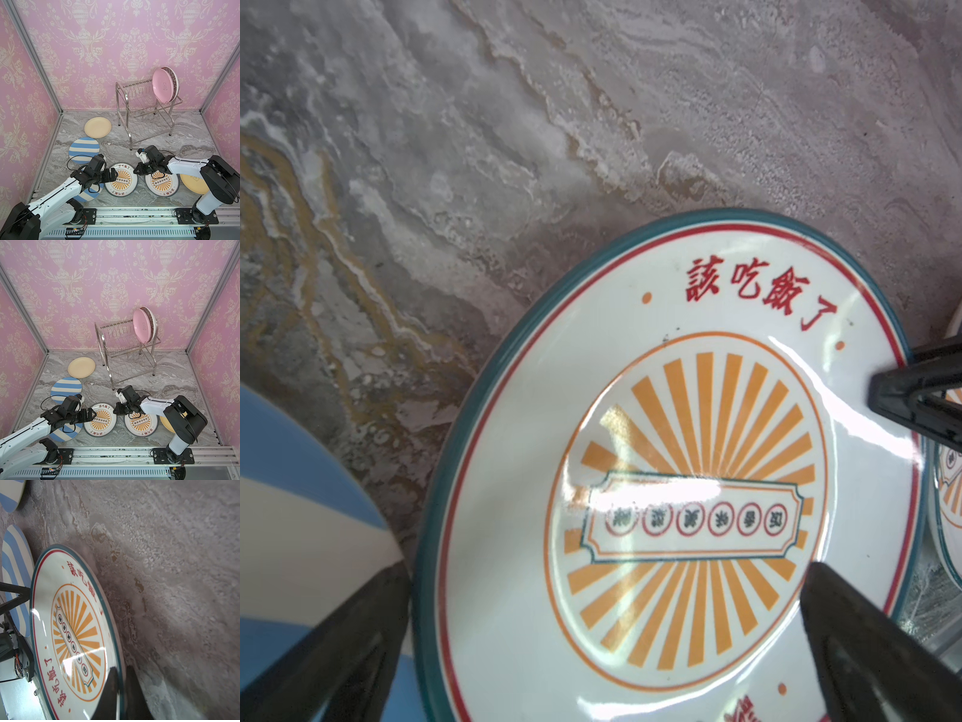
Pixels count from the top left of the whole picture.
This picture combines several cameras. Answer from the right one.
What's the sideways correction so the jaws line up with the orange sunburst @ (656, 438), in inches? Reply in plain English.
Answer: The arm's lateral step to align the jaws with the orange sunburst @ (656, 438) is 0.8 inches right.
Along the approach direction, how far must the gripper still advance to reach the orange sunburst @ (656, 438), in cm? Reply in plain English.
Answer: The forward distance from the fingertips along the gripper's pointing direction to the orange sunburst @ (656, 438) is 5.1 centimeters.
